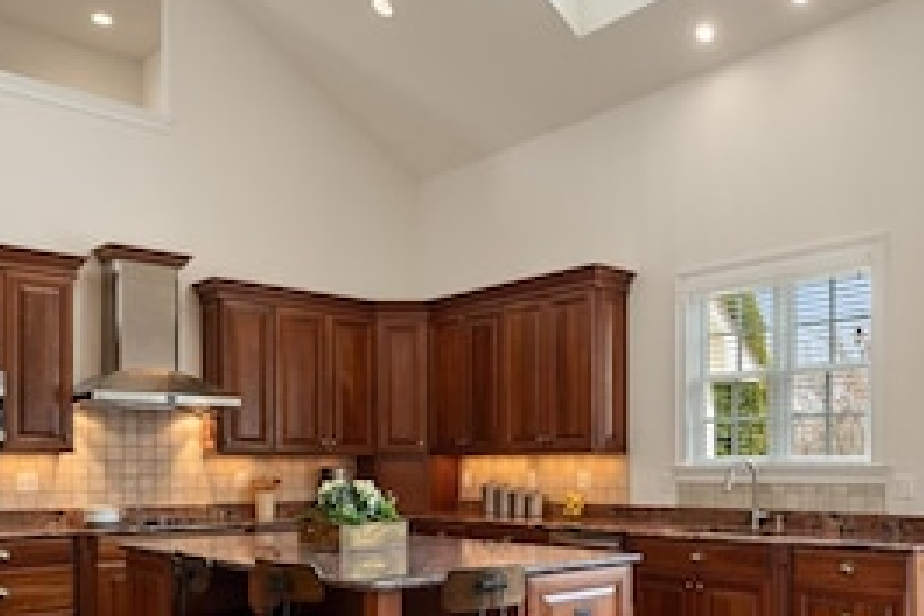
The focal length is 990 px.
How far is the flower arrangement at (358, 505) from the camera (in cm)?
383.0
